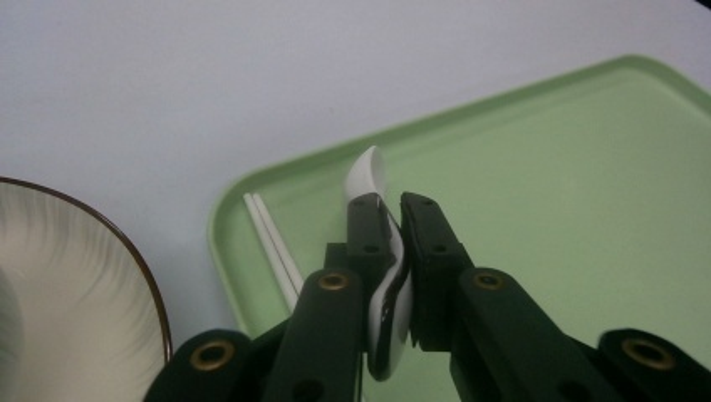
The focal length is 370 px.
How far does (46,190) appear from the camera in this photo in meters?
0.138

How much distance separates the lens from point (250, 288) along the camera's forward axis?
158mm

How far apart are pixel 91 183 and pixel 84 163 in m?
0.013

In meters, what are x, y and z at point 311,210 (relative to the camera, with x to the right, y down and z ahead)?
(-0.023, 0.004, 0.183)

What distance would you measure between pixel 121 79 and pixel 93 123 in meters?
0.036

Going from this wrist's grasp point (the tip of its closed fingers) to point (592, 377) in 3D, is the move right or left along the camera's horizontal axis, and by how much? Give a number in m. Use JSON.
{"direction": "right", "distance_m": 0.022}

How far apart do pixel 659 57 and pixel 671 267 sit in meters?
0.232

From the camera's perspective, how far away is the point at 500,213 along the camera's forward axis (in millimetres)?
202

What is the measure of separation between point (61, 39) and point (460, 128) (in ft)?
0.831

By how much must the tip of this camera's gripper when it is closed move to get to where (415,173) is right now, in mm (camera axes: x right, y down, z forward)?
(24, -23, 93)

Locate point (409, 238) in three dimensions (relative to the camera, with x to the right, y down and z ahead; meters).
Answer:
(0.013, 0.009, 0.087)

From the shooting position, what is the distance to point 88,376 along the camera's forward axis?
12.7cm

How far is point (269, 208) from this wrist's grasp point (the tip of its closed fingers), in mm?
85

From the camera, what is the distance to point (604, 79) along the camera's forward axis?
294 mm

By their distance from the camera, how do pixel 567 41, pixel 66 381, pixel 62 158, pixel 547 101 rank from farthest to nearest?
pixel 567 41
pixel 547 101
pixel 62 158
pixel 66 381

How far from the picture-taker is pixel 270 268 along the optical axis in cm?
16.4

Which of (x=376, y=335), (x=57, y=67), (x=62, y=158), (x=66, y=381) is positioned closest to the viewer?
(x=376, y=335)

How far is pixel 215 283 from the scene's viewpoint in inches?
6.26

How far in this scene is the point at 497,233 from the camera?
7.64 inches

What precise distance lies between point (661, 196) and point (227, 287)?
0.266 m

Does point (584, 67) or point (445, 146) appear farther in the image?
point (584, 67)

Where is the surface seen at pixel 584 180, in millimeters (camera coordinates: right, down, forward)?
(144, -13, 227)

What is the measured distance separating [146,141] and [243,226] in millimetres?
76

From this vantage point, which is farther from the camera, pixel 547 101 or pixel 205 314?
pixel 547 101

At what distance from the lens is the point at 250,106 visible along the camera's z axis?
219 mm

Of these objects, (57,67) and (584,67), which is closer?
(57,67)

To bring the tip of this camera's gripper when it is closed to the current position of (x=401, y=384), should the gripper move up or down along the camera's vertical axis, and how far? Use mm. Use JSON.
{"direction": "down", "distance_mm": 67}
